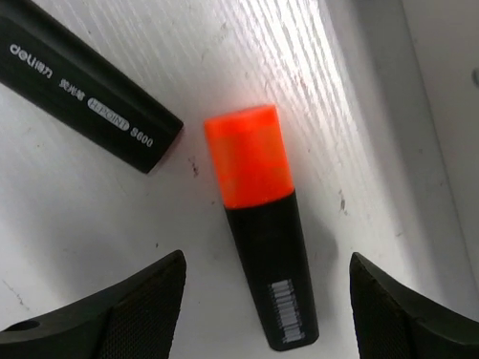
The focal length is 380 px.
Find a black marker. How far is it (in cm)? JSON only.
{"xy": [25, 49], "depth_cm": 11.1}
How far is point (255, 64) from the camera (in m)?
0.133
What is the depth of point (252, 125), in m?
0.126
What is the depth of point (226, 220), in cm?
15.3
